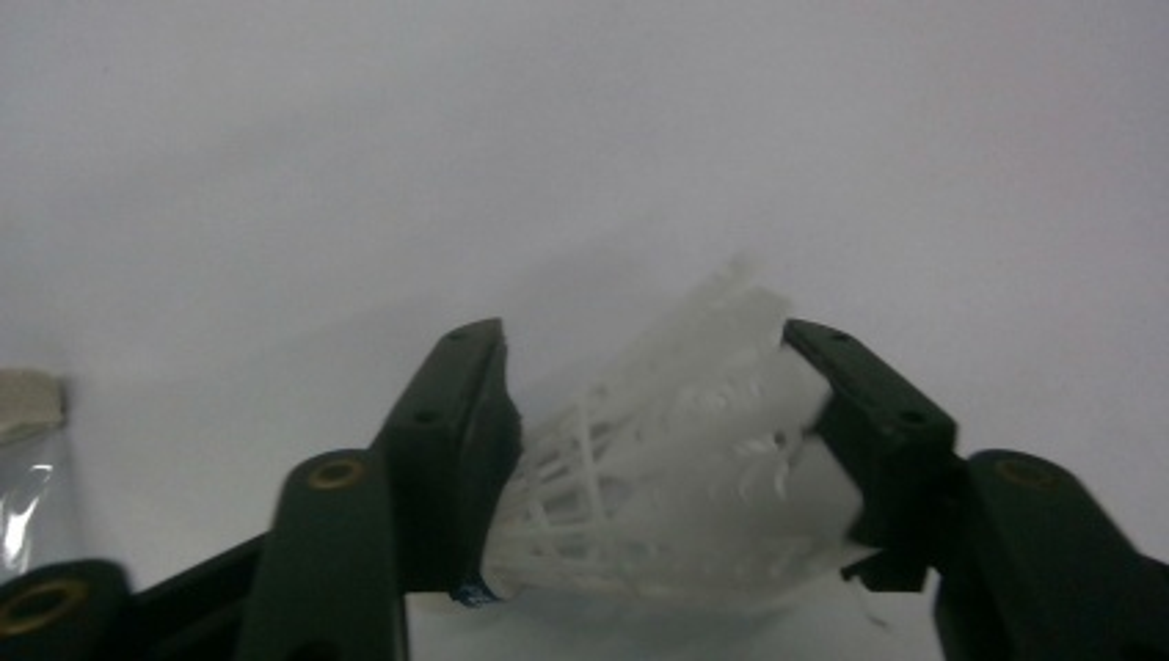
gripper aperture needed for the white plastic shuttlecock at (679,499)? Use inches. 2.2
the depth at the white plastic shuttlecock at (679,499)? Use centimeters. 8.4
